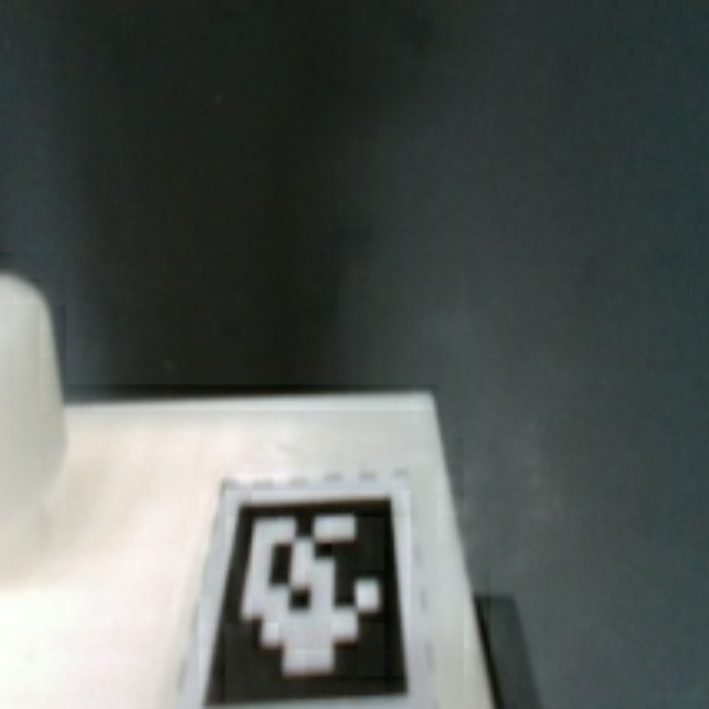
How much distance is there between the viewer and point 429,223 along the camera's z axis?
0.425 feet

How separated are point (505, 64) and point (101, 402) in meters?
0.11

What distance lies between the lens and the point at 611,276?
134mm

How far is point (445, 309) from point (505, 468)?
1.29 inches

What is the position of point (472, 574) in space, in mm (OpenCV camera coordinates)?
(35, 37, 154)

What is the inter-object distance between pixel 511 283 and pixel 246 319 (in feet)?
0.22

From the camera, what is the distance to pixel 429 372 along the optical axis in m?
0.14

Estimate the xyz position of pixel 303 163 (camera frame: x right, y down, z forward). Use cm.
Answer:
(-1.2, -2.6, 12.5)

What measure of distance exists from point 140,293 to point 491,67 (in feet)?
0.30

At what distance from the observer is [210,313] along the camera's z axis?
133 mm

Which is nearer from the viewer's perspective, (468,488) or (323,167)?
(323,167)

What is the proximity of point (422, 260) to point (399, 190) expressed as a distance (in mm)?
12

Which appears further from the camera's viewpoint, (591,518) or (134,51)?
(591,518)

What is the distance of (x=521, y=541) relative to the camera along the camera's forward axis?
0.15m

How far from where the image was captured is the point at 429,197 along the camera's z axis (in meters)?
0.13

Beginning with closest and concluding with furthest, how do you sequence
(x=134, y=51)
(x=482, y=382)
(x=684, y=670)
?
(x=134, y=51), (x=482, y=382), (x=684, y=670)

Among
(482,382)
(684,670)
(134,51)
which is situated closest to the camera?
(134,51)

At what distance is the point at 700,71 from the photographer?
123 millimetres

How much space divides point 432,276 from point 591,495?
0.199 ft

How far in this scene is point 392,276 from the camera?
0.13 m

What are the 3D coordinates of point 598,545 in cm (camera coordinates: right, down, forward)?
(7.1, 3.1, 15.3)

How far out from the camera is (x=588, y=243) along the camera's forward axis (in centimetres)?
13.2

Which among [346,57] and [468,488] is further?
[468,488]
